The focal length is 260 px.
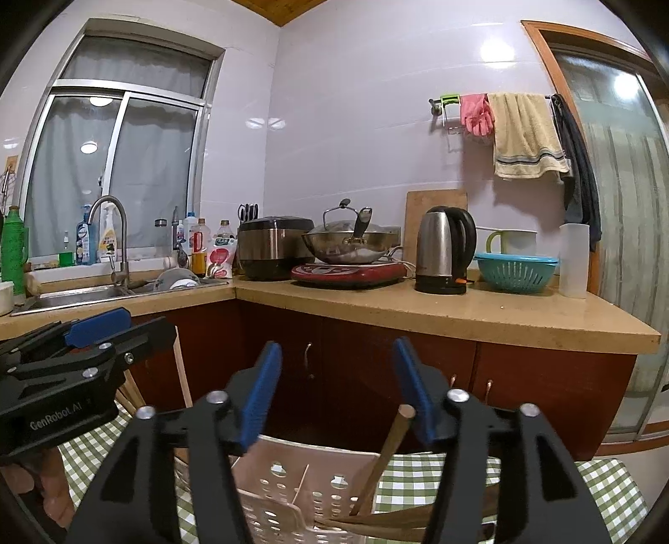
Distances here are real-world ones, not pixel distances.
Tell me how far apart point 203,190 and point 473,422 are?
147.4 centimetres

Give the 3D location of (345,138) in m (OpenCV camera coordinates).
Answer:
(0.056, -0.670, 1.172)

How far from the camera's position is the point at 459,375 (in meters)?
0.415

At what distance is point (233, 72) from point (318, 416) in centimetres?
192.7

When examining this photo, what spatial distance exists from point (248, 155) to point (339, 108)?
0.634 meters

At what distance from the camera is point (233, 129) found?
1.325m

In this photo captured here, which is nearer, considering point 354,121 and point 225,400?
point 225,400

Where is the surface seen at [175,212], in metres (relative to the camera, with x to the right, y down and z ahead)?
(-0.713, -0.276, 0.981)

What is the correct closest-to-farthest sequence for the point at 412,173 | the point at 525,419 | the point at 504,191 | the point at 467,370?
the point at 525,419 < the point at 467,370 < the point at 504,191 < the point at 412,173

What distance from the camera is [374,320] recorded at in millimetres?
502

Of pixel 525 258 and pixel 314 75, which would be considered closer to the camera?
pixel 525 258

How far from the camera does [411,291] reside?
26.62 inches

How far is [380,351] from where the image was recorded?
1.670 feet

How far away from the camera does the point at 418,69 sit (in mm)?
899

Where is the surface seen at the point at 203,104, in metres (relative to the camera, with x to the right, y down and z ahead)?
(-0.820, -1.060, 1.206)

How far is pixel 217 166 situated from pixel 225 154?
0.094m

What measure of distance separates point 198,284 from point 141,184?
829 millimetres

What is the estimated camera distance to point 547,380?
1.015ft

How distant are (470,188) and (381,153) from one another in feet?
1.413

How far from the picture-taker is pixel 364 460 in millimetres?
164

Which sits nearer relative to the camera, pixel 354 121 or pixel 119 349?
pixel 119 349

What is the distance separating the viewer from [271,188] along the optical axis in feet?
4.942

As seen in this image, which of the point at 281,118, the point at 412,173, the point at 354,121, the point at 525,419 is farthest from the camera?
the point at 281,118
